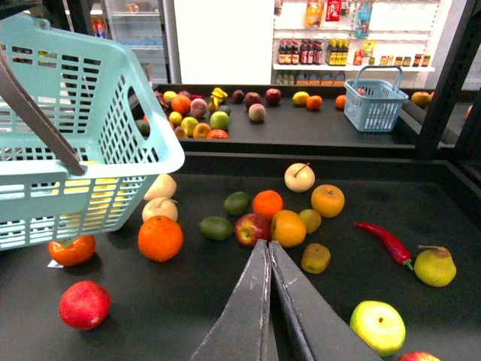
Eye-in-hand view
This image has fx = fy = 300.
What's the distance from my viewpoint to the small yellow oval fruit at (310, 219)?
Depth: 0.739 m.
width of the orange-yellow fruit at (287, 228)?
0.081 m
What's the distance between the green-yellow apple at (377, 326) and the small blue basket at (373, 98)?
About 1.106 m.
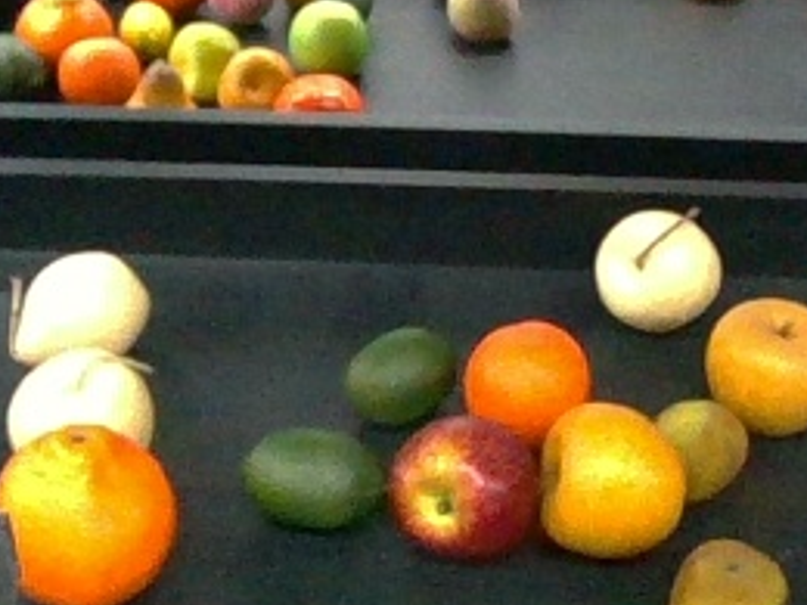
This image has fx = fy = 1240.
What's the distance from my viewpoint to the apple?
Depth: 0.675 m.
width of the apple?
0.083 m
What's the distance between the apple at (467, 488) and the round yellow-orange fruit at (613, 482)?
About 0.080 m.
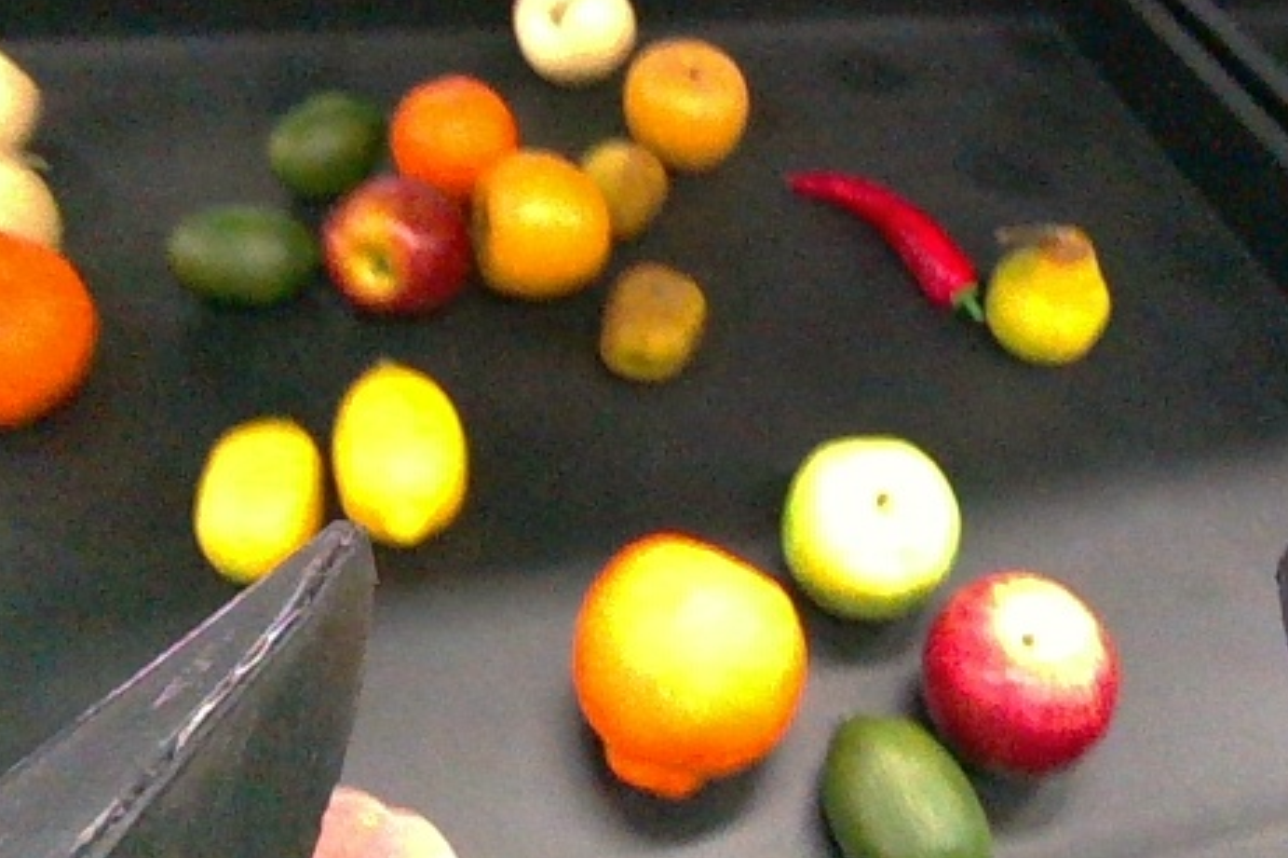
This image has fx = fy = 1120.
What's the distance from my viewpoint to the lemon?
Depth: 0.522 m.
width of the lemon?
0.064 m
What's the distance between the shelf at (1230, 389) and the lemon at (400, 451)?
About 0.497 m.
